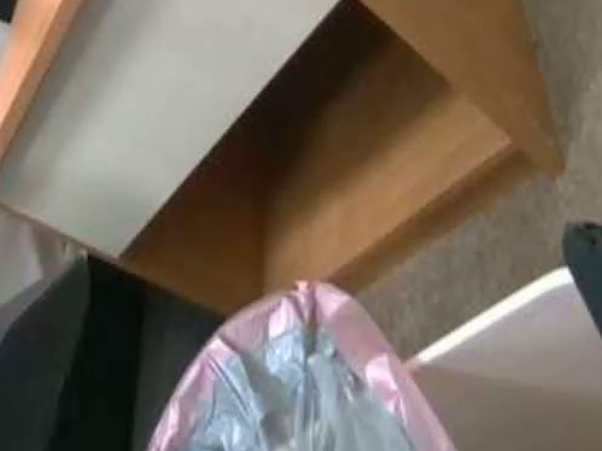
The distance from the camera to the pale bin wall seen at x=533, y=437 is 34 centimetres.
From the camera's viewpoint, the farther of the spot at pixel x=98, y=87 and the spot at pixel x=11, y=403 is the spot at pixel x=98, y=87.
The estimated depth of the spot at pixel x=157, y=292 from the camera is 81 centimetres.
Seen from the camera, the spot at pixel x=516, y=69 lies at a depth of 57 centimetres.
